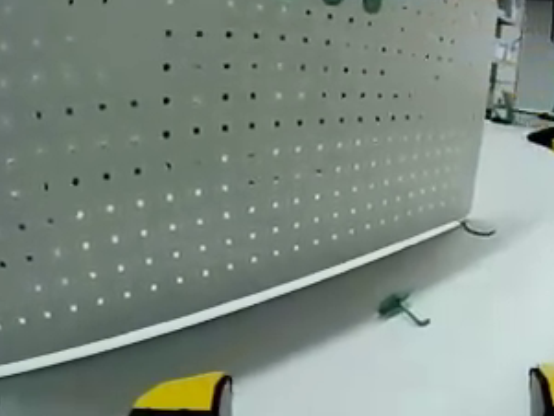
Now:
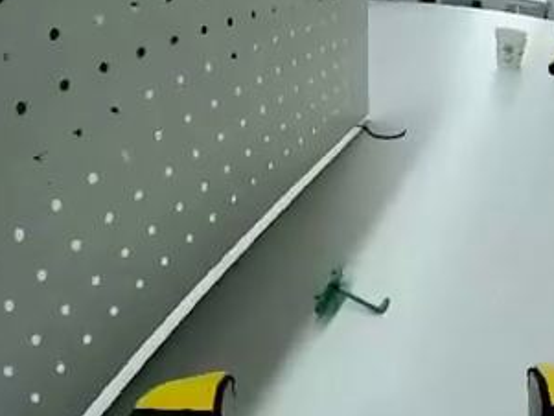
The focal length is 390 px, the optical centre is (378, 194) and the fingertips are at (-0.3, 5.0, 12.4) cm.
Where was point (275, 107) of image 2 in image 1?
[381, 187]
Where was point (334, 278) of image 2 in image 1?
[399, 297]
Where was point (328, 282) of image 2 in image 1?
[394, 298]
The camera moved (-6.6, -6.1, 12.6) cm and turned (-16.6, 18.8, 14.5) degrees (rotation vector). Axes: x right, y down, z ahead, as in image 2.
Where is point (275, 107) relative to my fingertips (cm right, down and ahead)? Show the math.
In image 1: (381, 187)
Lens distortion: too large to triangulate
Depth by eye ≈ 31.2 cm
Right of the camera ≈ -8.6 cm
Down from the camera ≈ -7.2 cm
From the fingertips = (right, down, depth) − fingertips = (-8.6, -7.2, 31.2) − (-0.3, 5.0, 12.4) = (-8.3, -12.2, 18.8) cm
If I closed now, would that point be between the fingertips? no
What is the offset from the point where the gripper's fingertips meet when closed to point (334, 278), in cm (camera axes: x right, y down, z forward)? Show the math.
In image 1: (399, 297)
Lens distortion: small
Corrected for the turn = (399, 297) rotated by (16.6, -18.8, -14.5) degrees = (281, 191)
Parallax in y = 191 − 278 = -87 px
Pixels from centre = 191 − 194 = -3 px
Depth = (focal length × move down − pixels from centre × move ahead) / parallax = (390 × (-6.1) − (-3) × 12.6) / (-87) = (-2379 − (-37.8)) / (-87) = -2341.2 / (-87) = 26.9 cm
Right of the camera = (x − centre x) × depth / focal length = (334 − 378) × 26.9 / 390 = -3.0 cm
Down from the camera = (y − centre y) × depth / focal length = (278 − 194) × 26.9 / 390 = 5.8 cm
From the fingertips = (right, down, depth) − fingertips = (-3.0, 5.8, 26.9) − (-0.3, 5.0, 12.4) = (-2.7, 0.8, 14.5) cm
If I closed now, would that point be between the fingertips? no
